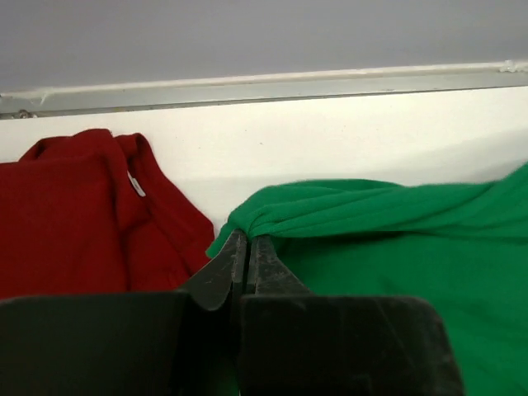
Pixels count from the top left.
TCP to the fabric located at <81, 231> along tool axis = 2.5 inches
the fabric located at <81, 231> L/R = left
